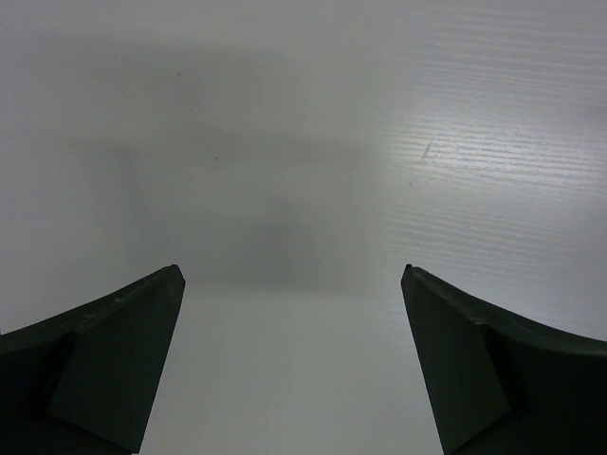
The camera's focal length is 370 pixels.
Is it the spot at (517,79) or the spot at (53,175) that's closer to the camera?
The spot at (517,79).
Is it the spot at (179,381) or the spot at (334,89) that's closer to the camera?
The spot at (334,89).
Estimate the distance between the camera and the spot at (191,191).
23.3cm.
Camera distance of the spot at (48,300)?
26.1cm.
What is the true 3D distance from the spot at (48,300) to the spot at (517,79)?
33.2cm.
